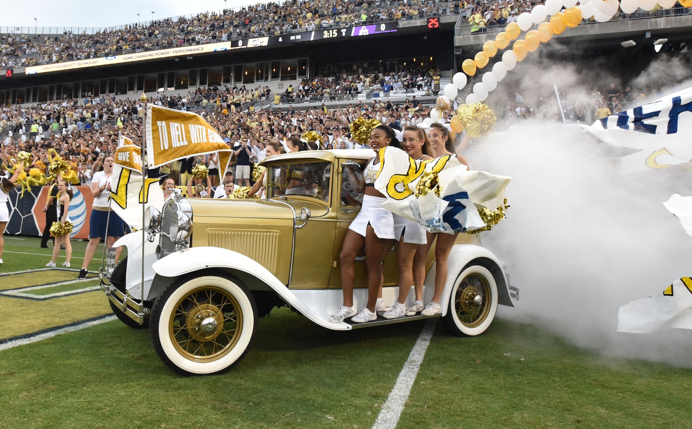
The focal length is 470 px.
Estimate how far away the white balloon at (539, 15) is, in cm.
671.5
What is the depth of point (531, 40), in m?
6.562
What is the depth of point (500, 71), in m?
6.836
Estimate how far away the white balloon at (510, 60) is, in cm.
678.5
